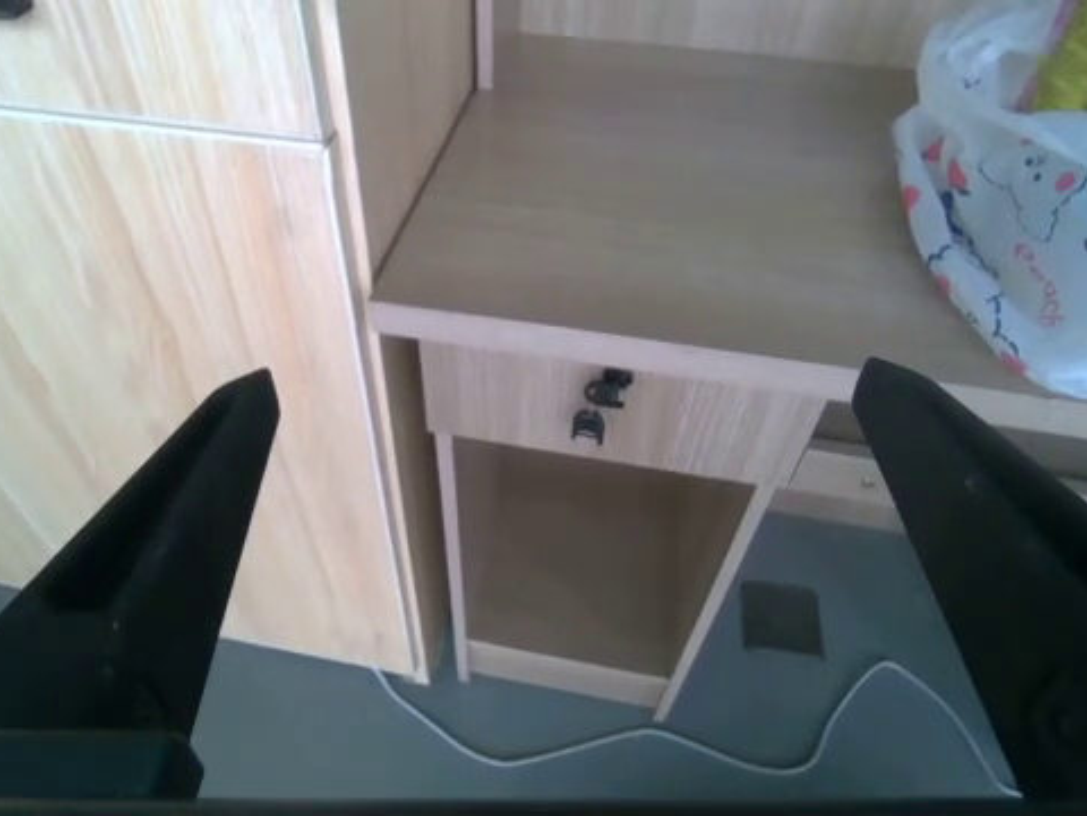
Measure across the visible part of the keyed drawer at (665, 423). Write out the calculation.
Physical size: about 27.7 cm
Edges: (427, 389), (804, 443)
Apparent size = sqrt((804 - 427)^2 + (443 - 389)^2) = 381 px
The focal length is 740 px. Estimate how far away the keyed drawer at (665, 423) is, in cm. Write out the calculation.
Distance = focal length * physical size / apparent size = 740 * 27.7 / 381 = 53.8 cm
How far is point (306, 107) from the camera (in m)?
0.40
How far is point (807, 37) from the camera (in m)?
0.71
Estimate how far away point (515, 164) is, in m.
0.60
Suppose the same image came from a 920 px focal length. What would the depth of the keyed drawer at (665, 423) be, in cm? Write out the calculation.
Distance = focal length * physical size / apparent size = 920 * 27.7 / 381 = 66.9 cm
